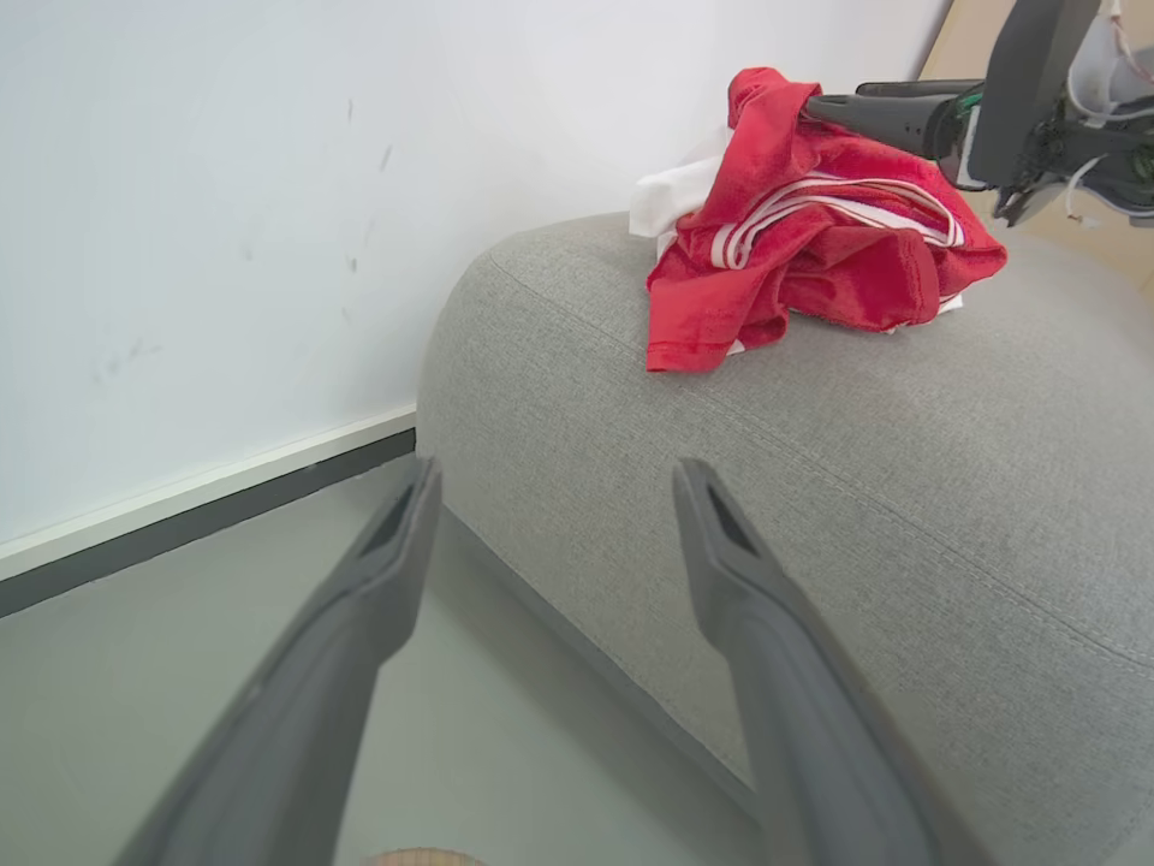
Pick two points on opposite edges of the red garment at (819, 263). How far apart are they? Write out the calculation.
True size ≈ 16.5 cm
Edges: (696, 211), (935, 312)
Apparent size = √((935 - 696)² + (312 - 211)²) = 259 px
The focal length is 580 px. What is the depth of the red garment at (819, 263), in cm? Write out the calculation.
Distance = focal length × true size / apparent size = 580 × 16.5 / 259 = 36.9 cm
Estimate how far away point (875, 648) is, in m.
0.304
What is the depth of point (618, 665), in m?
0.431
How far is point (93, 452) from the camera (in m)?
0.437
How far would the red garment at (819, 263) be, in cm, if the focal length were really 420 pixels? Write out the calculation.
Distance = focal length × true size / apparent size = 420 × 16.5 / 259 = 26.8 cm
